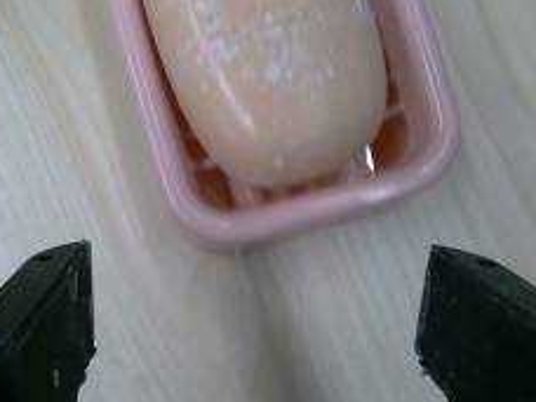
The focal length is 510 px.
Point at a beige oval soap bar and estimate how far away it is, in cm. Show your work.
Position in the image: (259, 19)
Opposite edges: (165, 70), (384, 70)
Apparent size = 384 − 165 = 219 px
Actual size ≈ 5.8 cm
Distance from the camera = focal length × actual size / apparent size = 510 × 5.8 / 219 = 13.5 cm
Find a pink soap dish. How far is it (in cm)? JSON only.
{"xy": [236, 215], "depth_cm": 13.8}
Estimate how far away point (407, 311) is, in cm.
17.0
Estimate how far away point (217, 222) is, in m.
0.138
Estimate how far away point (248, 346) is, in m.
0.168
